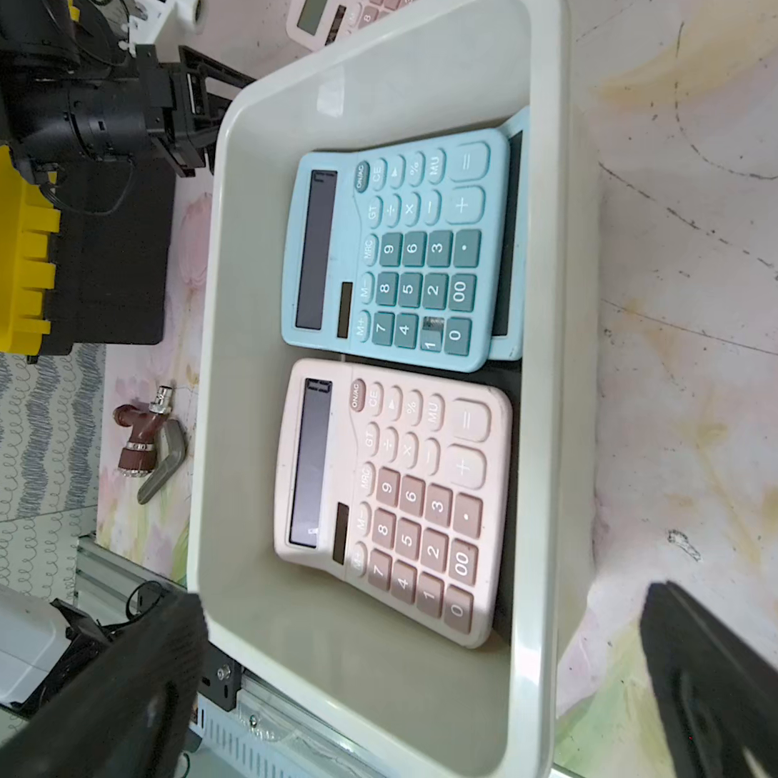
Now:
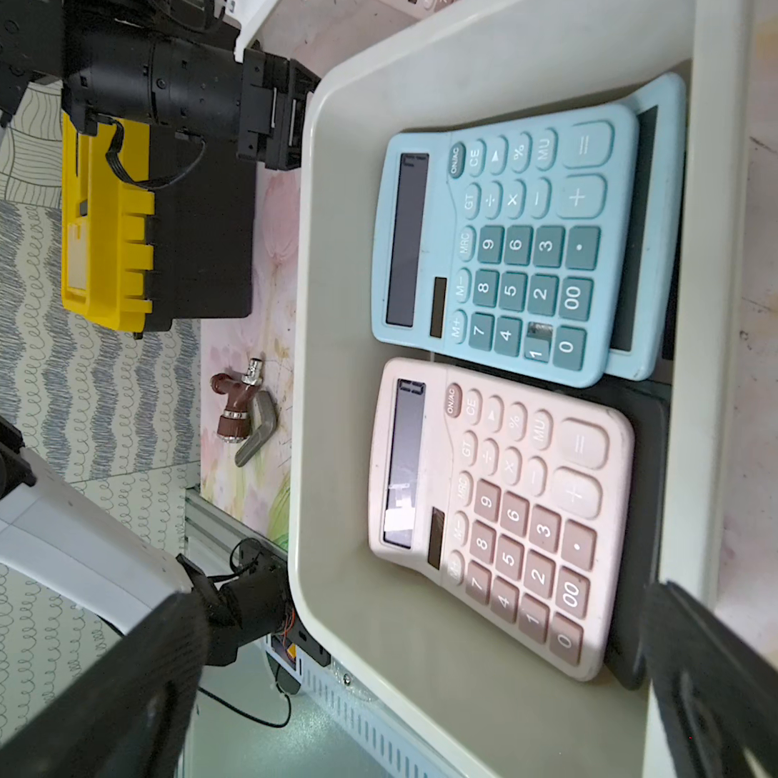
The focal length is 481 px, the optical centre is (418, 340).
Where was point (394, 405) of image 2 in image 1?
[301, 405]
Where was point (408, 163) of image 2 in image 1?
[318, 179]
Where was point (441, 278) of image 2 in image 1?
[347, 282]
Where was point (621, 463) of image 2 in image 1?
[502, 433]
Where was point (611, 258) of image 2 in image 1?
[490, 256]
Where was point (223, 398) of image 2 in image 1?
[127, 430]
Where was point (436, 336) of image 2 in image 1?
[343, 336]
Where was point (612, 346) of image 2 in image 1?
[493, 333]
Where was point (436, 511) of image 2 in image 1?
[341, 506]
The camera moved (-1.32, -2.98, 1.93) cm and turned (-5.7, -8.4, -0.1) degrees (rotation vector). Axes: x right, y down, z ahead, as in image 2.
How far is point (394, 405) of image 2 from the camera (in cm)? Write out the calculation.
Same point in image 1: (301, 405)
Lens distortion: small
Without the rotation = (301, 405) rotated by (5.7, 8.4, 0.1) degrees = (374, 356)
Disparity in y = 356 − 405 = -49 px
Pixels from centre = 356 − 340 = 16 px
Depth = (focal length × move down − pixels from centre × move ahead) / disparity = (481 × (-2.98) − 16 × 1.93) / (-49) = (-1433.38 − 30.88) / (-49) = -1464.26 / (-49) = 29.9 cm
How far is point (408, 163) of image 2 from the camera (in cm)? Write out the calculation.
Same point in image 1: (318, 179)
Lens distortion: small, but non-square pixels can throw off triangulation
Depth by eye ≈ 28.8 cm
